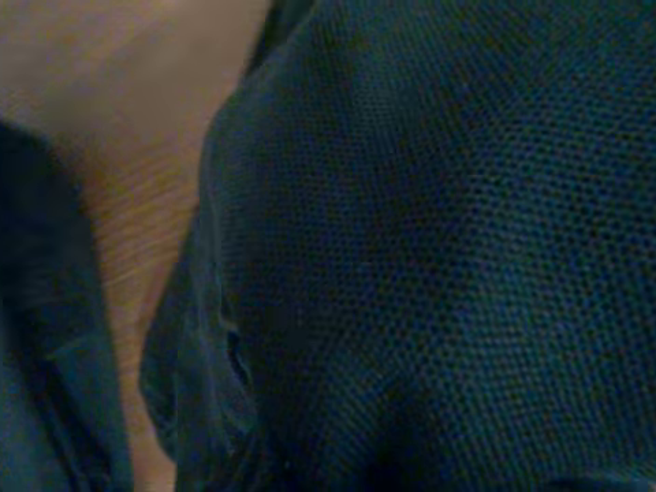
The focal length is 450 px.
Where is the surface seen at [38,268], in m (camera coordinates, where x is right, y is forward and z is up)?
(-0.142, 0.225, -0.011)

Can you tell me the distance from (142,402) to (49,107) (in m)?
0.174

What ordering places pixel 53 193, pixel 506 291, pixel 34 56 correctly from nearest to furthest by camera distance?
pixel 506 291
pixel 53 193
pixel 34 56

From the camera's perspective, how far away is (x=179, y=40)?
0.215m

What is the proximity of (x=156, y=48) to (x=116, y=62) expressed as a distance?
0.027 m

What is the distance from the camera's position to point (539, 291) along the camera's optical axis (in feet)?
0.207

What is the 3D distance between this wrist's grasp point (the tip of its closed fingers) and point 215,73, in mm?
171

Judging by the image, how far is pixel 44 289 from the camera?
0.227 meters

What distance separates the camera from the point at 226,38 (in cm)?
20.4

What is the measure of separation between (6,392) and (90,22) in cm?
18.9

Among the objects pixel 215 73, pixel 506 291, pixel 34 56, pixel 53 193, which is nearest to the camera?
pixel 506 291

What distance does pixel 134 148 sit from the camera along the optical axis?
23.6 centimetres

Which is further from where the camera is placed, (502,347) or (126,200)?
(126,200)

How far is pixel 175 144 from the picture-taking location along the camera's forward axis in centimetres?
22.4

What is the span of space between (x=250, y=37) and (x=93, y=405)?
0.207 m

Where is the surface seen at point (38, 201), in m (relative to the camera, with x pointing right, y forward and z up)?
(-0.142, 0.226, 0.022)

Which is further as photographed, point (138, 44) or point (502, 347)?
point (138, 44)

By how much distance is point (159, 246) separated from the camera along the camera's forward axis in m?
0.238

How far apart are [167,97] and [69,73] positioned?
0.230ft

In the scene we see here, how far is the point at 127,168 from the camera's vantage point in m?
0.240

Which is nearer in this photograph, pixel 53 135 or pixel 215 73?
pixel 215 73

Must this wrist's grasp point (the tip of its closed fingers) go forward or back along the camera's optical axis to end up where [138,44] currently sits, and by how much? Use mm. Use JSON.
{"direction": "forward", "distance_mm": 130}

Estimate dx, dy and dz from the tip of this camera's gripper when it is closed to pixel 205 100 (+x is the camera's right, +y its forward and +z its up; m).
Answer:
(-0.062, 0.118, 0.103)

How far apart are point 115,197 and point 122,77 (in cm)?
6.2

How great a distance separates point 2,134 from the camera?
215 mm

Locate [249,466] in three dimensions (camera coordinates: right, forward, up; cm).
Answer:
(-1.1, 6.1, -3.0)

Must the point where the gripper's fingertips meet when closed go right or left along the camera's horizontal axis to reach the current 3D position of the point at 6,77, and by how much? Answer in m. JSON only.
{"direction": "left", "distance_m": 0.193}
